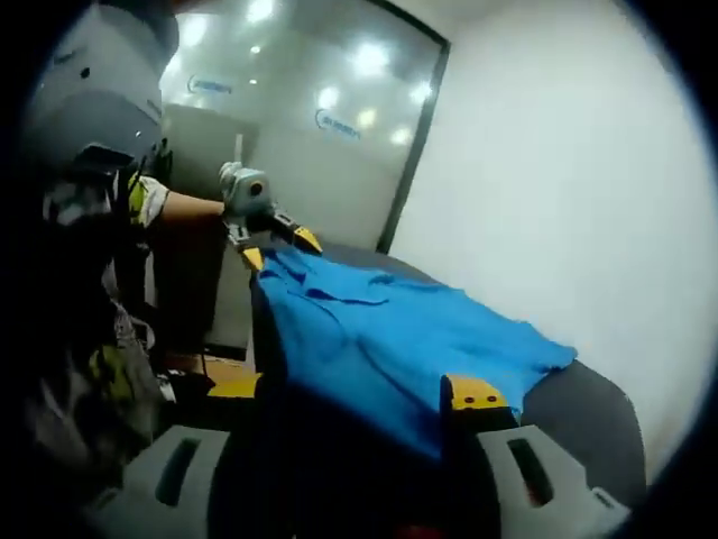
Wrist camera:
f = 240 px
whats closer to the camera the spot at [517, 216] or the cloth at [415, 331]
The cloth at [415, 331].
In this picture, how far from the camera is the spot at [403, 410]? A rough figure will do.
13 cm.
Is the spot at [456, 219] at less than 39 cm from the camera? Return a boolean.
False
